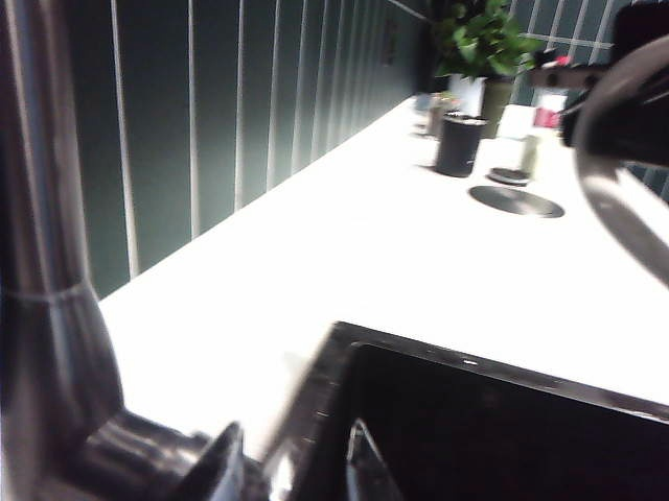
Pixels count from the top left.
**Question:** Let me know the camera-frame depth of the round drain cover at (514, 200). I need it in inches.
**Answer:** 31.7 inches

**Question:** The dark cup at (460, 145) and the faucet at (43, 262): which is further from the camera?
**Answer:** the dark cup

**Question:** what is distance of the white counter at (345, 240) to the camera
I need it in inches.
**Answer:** 22.7 inches

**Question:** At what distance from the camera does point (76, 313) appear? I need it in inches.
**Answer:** 5.8 inches

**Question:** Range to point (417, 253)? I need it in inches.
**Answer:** 22.2 inches

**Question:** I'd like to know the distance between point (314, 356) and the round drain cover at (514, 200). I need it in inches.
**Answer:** 22.2 inches

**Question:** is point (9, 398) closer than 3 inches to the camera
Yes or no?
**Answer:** no

